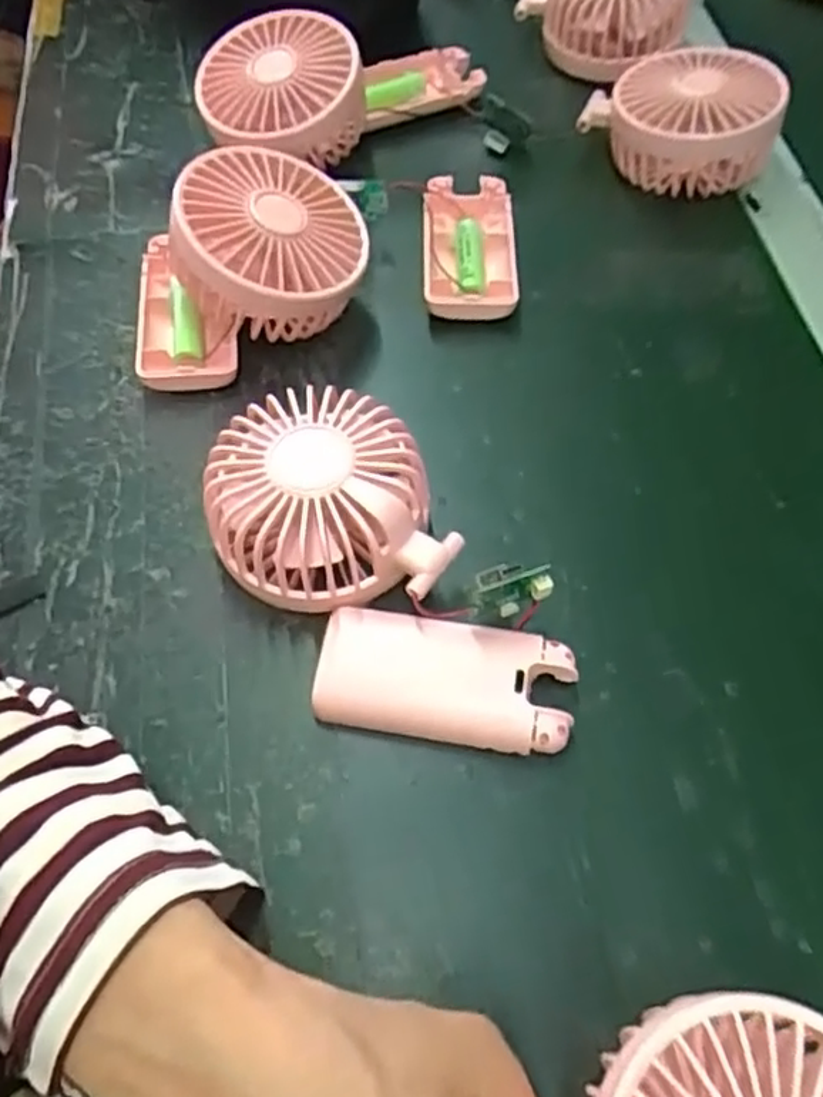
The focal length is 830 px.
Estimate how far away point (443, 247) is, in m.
0.422
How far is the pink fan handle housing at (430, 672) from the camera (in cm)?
31.1
